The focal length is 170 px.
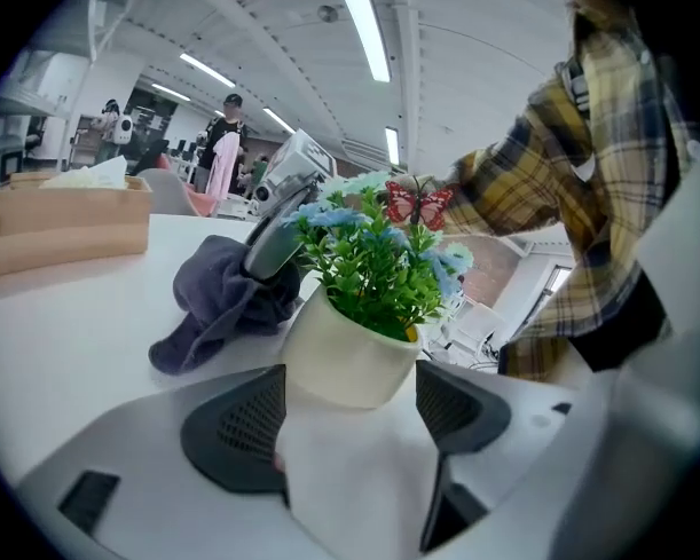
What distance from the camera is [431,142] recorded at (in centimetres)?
254.3

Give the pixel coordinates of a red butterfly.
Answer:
(419, 202)

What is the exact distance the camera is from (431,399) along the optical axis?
71mm

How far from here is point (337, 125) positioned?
11.071 ft

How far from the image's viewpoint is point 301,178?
160mm

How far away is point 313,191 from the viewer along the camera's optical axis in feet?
0.50

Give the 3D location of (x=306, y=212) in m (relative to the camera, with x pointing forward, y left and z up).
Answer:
(0.120, 0.032, 0.050)

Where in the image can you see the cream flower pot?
(345,355)

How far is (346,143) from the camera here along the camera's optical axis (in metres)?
3.85

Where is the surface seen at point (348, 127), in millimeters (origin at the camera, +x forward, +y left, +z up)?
(3304, 17, 3595)

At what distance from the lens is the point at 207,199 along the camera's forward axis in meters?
1.28

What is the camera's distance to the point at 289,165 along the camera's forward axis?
0.16 m
